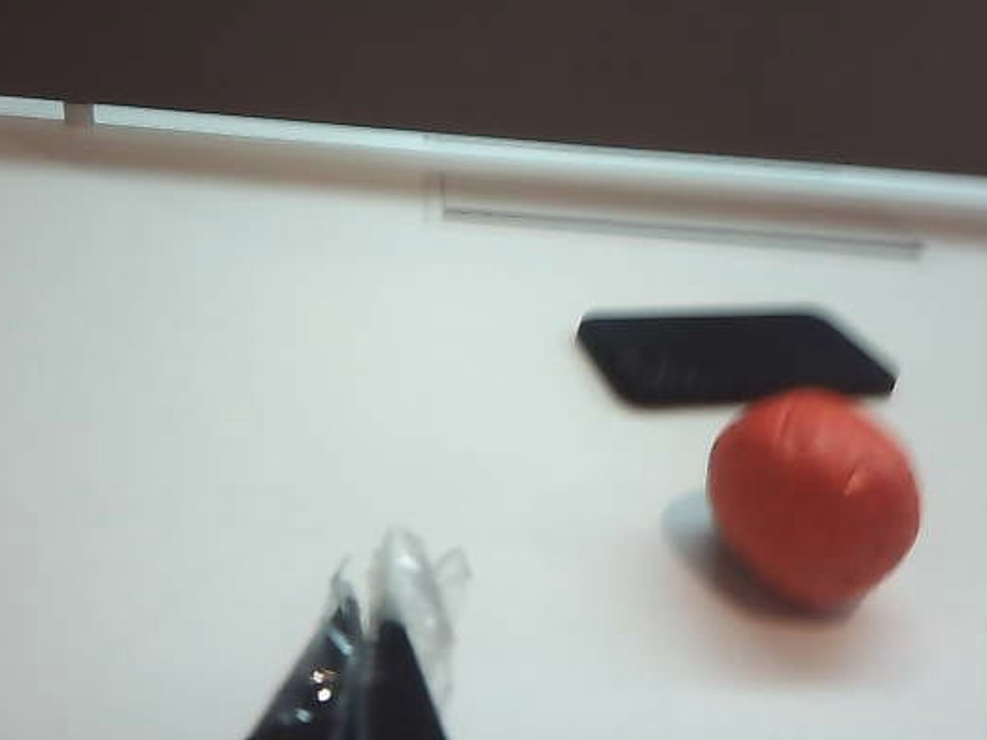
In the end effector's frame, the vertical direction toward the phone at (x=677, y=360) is down.
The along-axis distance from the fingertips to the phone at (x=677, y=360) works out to 32 centimeters.
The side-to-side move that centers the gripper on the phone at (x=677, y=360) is 13 centimeters right.
